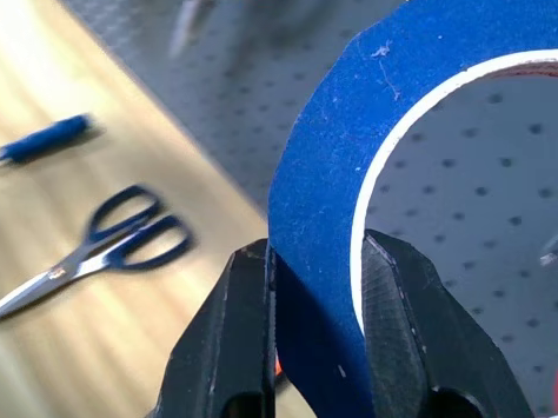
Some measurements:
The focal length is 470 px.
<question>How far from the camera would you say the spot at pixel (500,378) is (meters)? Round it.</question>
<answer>Approximately 0.06 m.</answer>
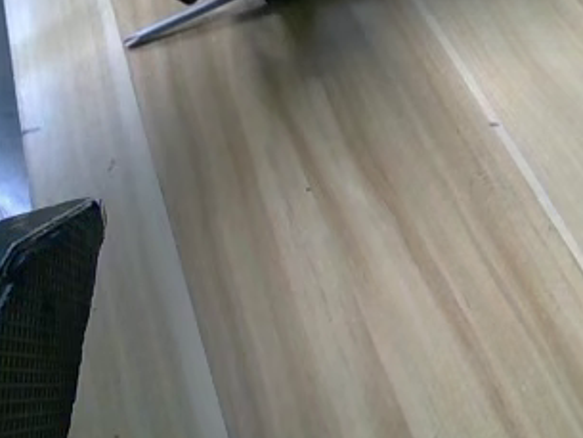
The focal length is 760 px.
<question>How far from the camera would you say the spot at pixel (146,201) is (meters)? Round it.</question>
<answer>Approximately 0.31 m.</answer>
